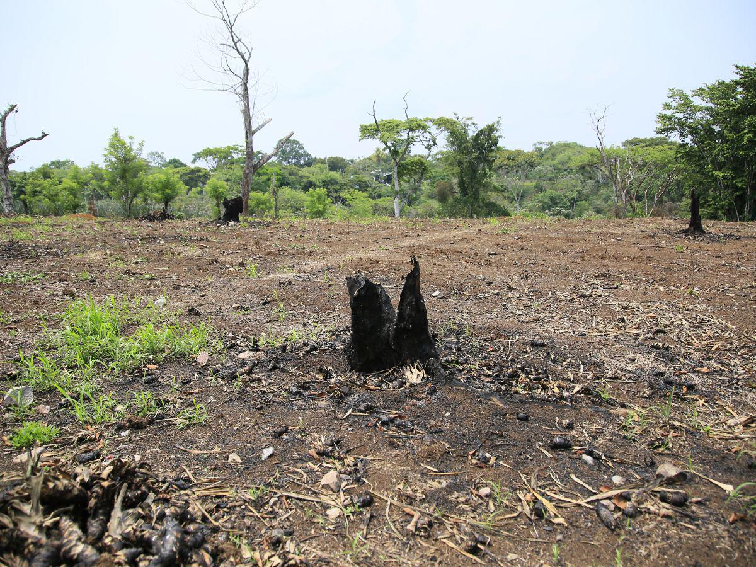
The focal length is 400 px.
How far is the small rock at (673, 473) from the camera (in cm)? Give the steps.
Endpoints: (658, 466), (685, 480)
Real size ≈ 12.2 cm
Size in pixels = √((685 - 658)² + (480 - 466)²) = 30 px
Depth = focal length · real size / size in pixels = 400 · 12.2 / 30 = 162.7 cm
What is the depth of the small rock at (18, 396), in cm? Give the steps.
Endpoints: (4, 396), (33, 396)
Real size ≈ 15.6 cm
Size in pixels = 33 - 4 = 29 px
Depth = focal length · real size / size in pixels = 400 · 15.6 / 29 = 215.2 cm
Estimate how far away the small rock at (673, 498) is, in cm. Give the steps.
Endpoints: (658, 495), (687, 501)
Real size ≈ 10.8 cm
Size in pixels = √((687 - 658)² + (501 - 495)²) = 30 px
Depth = focal length · real size / size in pixels = 400 · 10.8 / 30 = 144.0 cm
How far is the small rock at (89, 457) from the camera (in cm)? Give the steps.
Endpoints: (76, 460), (99, 452)
Real size ≈ 10.4 cm
Size in pixels = √((99 - 76)² + (460 - 452)²) = 24 px
Depth = focal length · real size / size in pixels = 400 · 10.4 / 24 = 173.3 cm
